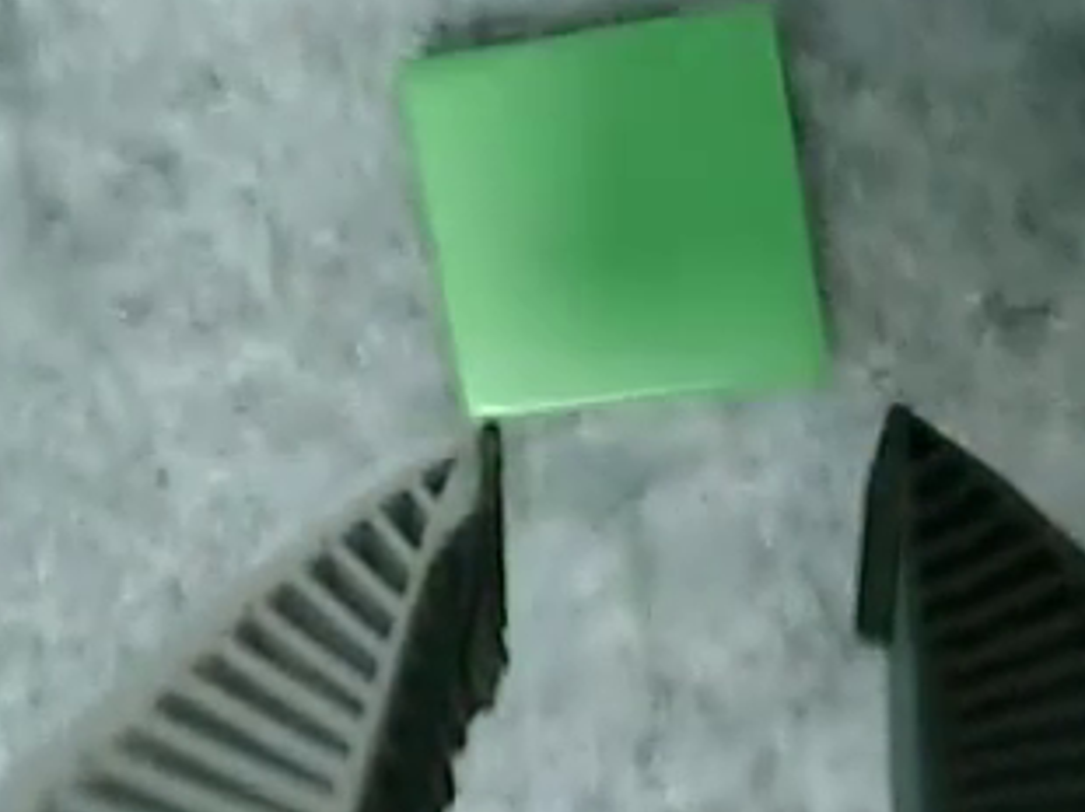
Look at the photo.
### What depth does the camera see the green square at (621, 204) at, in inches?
5.7

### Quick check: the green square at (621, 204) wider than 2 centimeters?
yes

